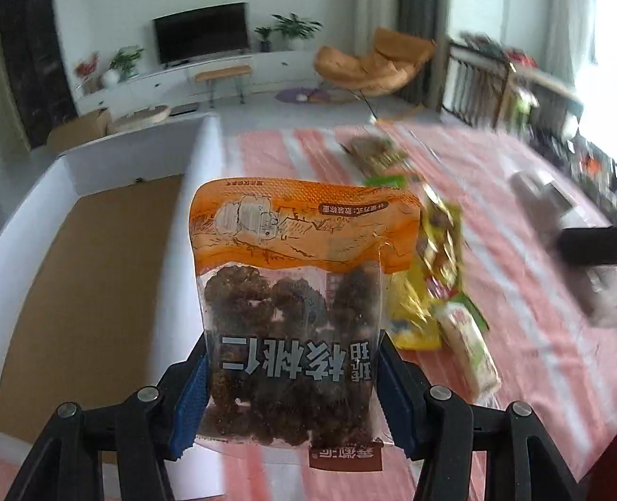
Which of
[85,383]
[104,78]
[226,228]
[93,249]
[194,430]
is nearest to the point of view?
[194,430]

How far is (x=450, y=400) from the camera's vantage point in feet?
0.226

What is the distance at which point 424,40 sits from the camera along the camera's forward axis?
1.643 m

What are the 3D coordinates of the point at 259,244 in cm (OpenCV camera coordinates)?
(-1.7, -0.2, 10.2)

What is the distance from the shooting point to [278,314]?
9.9 centimetres

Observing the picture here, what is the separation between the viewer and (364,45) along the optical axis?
224.1 cm

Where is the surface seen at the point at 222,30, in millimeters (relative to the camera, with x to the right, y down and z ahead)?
(-748, -2025, 2052)

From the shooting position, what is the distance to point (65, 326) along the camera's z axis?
0.835 feet

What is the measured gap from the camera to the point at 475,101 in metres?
1.782

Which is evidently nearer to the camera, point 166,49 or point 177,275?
point 177,275

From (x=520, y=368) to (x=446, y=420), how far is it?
271 mm

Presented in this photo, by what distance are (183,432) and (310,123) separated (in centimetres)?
204.7

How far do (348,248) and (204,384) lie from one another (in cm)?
6.9

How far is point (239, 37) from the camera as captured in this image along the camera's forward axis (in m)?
2.148

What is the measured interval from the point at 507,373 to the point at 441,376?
0.081 m

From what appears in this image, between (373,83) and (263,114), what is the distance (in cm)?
85.7

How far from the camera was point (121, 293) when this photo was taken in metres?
0.295

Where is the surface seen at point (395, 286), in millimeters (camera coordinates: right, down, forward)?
(89, 36, 289)

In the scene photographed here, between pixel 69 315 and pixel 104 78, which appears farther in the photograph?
pixel 104 78

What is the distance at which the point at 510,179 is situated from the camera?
0.504m

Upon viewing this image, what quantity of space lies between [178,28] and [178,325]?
291.7cm

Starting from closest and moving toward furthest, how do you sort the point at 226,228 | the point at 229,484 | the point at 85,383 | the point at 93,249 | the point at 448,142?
the point at 226,228
the point at 229,484
the point at 85,383
the point at 93,249
the point at 448,142
